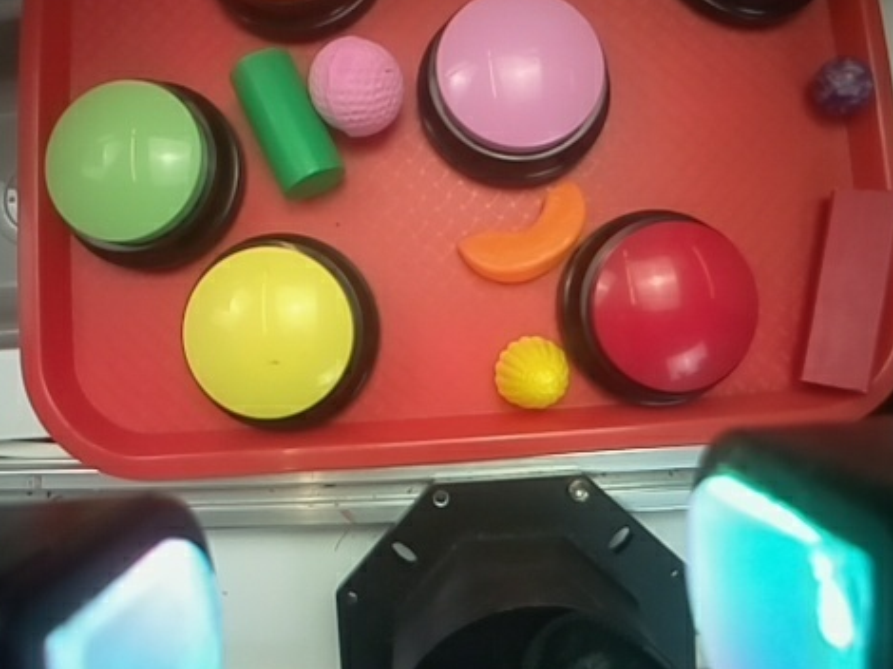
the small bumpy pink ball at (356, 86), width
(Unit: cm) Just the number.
4.0
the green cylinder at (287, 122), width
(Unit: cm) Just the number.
2.7
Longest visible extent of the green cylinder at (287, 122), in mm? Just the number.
65
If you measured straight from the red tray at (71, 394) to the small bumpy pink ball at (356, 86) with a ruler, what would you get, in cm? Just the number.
18.8
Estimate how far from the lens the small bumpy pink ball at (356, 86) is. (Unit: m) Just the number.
0.256
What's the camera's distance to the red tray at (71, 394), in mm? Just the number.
277
